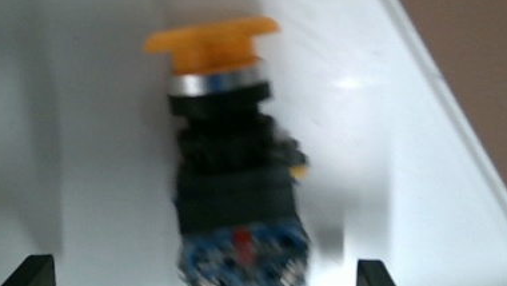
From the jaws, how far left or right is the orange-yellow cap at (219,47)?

0.003 metres to the right

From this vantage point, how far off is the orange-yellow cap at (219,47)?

0.152 metres

